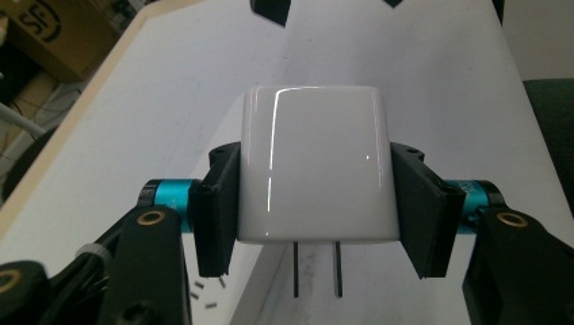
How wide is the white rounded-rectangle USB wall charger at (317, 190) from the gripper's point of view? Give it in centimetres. 4.8cm
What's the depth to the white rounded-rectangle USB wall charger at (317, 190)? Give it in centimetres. 9.1cm
